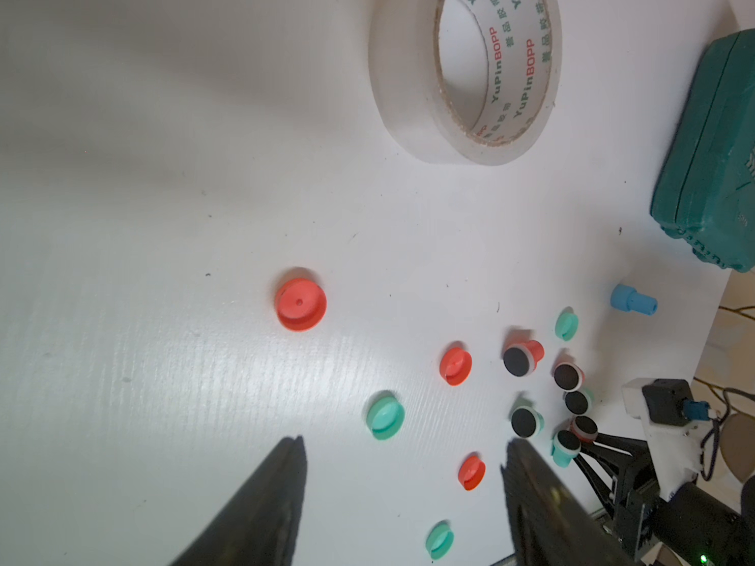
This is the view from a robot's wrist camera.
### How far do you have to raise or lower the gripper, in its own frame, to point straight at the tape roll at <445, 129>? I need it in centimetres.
up 6.8 cm

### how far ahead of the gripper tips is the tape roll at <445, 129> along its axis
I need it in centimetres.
~10.6 cm

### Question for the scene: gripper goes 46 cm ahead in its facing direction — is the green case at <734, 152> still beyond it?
no

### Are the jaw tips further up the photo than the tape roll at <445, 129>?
no

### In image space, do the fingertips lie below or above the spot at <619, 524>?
above

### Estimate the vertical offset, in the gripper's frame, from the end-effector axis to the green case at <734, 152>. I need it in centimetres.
up 2.7 cm

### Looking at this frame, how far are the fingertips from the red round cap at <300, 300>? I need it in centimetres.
~10.9 cm

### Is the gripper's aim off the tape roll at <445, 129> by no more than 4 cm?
no

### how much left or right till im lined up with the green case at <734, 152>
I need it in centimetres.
right 32.6 cm

